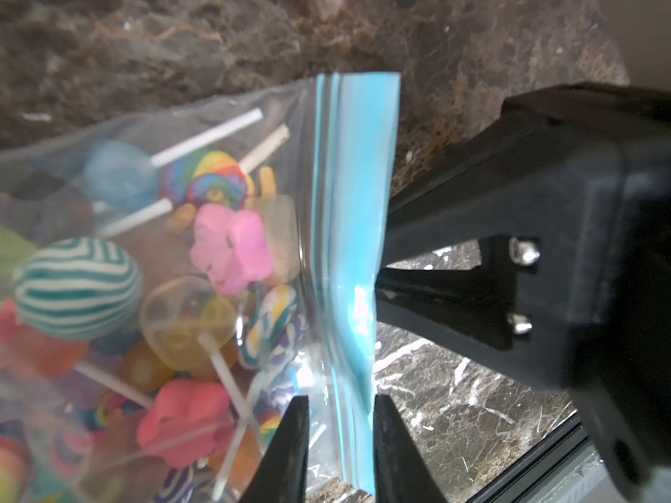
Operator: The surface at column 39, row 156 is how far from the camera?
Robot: That's 6.9cm.
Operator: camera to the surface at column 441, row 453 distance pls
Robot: It's about 17.6cm away.
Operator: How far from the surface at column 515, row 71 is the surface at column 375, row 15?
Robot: Somewhere around 7.1cm.
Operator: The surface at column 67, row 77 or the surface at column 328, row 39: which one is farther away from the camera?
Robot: The surface at column 328, row 39 lies farther out.
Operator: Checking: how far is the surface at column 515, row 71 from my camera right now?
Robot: 12.2cm from the camera.
